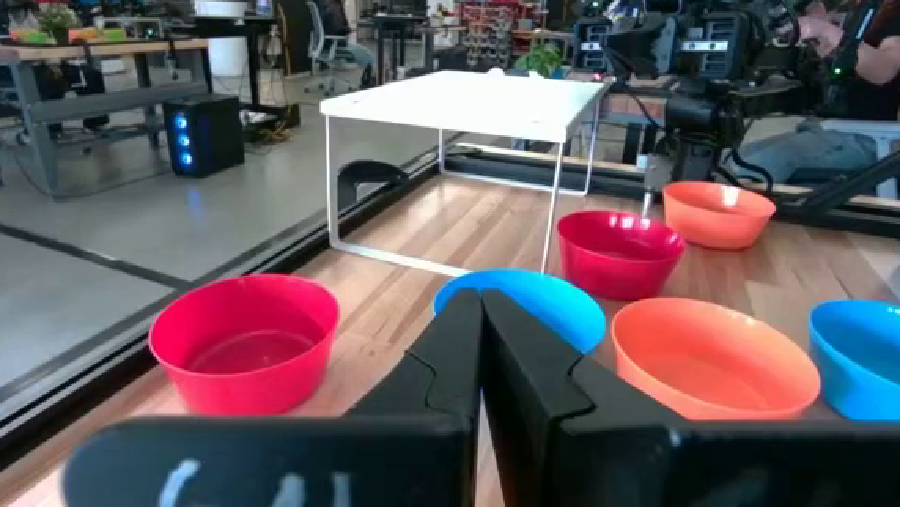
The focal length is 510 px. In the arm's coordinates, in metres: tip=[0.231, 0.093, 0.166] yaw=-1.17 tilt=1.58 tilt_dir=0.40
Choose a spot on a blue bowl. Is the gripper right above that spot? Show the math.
Blue bowl: at (564, 307)
Going straight down, the gripper lands: below the image
Gap right in the image ≈ 0.087 m
Gap up in the image ≈ 0.246 m
Image right, in the arm's axes = (cos(yaw), sin(yaw)) = (cos(-1.17), sin(-1.17)) = (0.390, -0.921)
Image up, in the arm's axes = (-sin(yaw), cos(yaw)) = (0.921, 0.390)
Move = gap right × image right + gap up × image up = 0.087 × (0.390, -0.921) + 0.246 × (0.921, 0.390) = (0.260, 0.016) m
Target = tip + move = (0.231, 0.093) + (0.260, 0.016) = (0.491, 0.109) m
Distance to move = √(0.260² + 0.016²) = 0.260 m
Lined up (within 0.02 m)? 0.260 ≥ 0.02, so no
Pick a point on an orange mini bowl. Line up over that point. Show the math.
Orange mini bowl: at (707, 358)
Going straight down, the gripper lands: below the image
Gap right in the image ≈ 0.187 m
Gap up in the image ≈ 0.217 m
Image right, in the arm's axes = (cos(yaw), sin(yaw)) = (cos(-1.17), sin(-1.17)) = (0.390, -0.921)
Image up, in the arm's axes = (-sin(yaw), cos(yaw)) = (0.921, 0.390)
Move = gap right × image right + gap up × image up = 0.187 × (0.390, -0.921) + 0.217 × (0.921, 0.390) = (0.273, -0.088) m
Target = tip + move = (0.231, 0.093) + (0.273, -0.088) = (0.504, 0.005) m
Distance to move = √(0.273² + (-0.088)²) = 0.287 m
Lined up before the move (within 0.02 m)? 0.287 ≥ 0.02, so no
